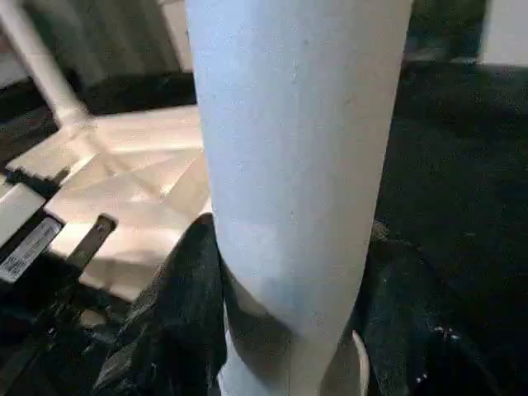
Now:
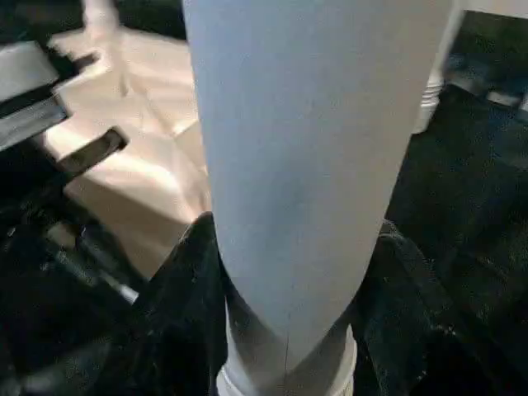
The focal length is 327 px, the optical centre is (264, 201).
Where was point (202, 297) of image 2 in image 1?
on the gripper
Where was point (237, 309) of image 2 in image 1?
on the gripper
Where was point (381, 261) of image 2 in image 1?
on the gripper
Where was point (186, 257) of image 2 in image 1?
on the gripper
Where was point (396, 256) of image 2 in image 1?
on the gripper
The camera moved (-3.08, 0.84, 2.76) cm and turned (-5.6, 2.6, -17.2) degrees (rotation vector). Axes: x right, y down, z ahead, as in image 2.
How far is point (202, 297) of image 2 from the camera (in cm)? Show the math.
Match in image 1: it moves with the camera, so can't triangulate
Depth by eye ~ 6.2 cm
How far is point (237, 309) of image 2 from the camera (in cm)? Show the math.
Match in image 1: it moves with the camera, so can't triangulate
Depth by eye ~ 7.8 cm
